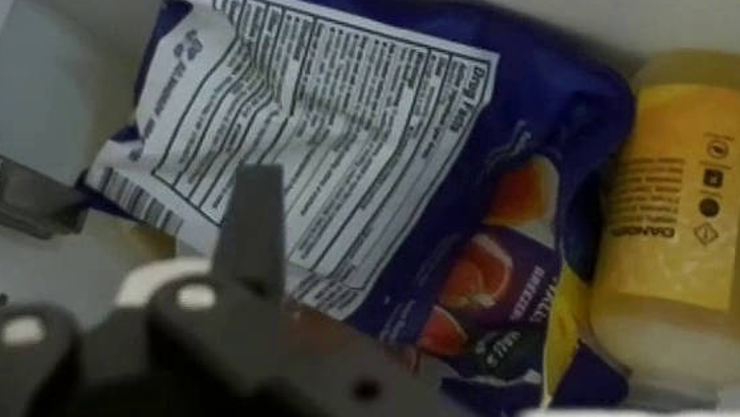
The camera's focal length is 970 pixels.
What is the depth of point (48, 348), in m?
0.10
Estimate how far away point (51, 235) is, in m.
0.33
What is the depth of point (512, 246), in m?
0.33
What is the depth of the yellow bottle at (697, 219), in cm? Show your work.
Actual size ≈ 8.8 cm
Opposite edges: (674, 391), (721, 54)
Apparent size = sqrt((721 - 674)^2 + (391 - 54)^2) = 340 px
Depth = focal length * actual size / apparent size = 970 * 8.8 / 340 = 25.1 cm
